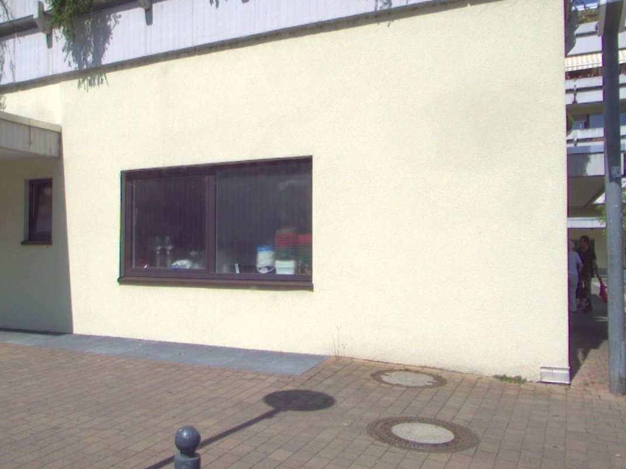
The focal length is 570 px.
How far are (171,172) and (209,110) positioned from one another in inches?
39.4

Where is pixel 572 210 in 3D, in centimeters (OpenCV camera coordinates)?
(251, -23, 601)

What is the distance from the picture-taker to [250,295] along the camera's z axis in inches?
283

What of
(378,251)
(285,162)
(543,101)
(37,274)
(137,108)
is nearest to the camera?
(543,101)

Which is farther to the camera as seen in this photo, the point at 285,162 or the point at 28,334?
the point at 28,334

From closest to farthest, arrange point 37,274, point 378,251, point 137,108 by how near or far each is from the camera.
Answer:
point 378,251, point 137,108, point 37,274

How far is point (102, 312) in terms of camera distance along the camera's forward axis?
26.4 feet

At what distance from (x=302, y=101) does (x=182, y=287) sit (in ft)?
9.26

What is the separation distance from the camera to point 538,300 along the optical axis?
240 inches

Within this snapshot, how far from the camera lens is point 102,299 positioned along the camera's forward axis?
8037 mm

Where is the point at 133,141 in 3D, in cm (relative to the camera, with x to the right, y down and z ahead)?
(-256, -128, 790)

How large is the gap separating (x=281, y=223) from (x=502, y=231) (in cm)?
251

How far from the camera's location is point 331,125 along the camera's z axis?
22.5 feet

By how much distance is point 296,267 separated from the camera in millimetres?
7228

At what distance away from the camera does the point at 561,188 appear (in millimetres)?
6054

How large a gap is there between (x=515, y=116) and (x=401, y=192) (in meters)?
1.35

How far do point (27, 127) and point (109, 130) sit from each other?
1.17 metres

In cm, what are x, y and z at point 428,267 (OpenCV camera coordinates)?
(124, 35, 648)

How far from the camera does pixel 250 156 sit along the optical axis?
7248mm

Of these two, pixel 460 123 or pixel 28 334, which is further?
pixel 28 334

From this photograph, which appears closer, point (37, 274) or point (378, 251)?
point (378, 251)

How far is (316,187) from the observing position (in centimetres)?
691

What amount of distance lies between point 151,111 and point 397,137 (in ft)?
11.3
